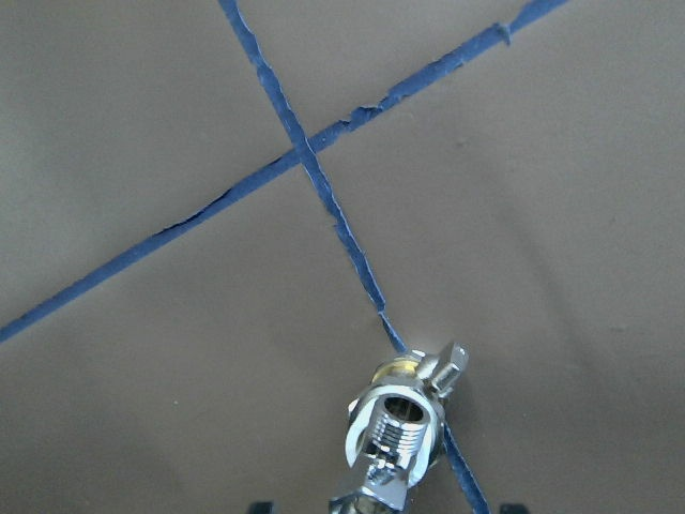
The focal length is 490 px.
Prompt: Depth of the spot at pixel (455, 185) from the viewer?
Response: The estimated depth of the spot at pixel (455, 185) from the camera is 274 mm.

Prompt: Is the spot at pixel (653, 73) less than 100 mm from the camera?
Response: no

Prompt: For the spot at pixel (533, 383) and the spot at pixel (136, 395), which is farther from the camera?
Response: Of the pair the spot at pixel (533, 383) and the spot at pixel (136, 395), the one farther out is the spot at pixel (136, 395).

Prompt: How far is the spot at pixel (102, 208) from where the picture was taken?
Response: The spot at pixel (102, 208) has a depth from the camera of 337 mm.

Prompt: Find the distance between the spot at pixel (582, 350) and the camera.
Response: The distance between the camera and the spot at pixel (582, 350) comes out to 261 mm.

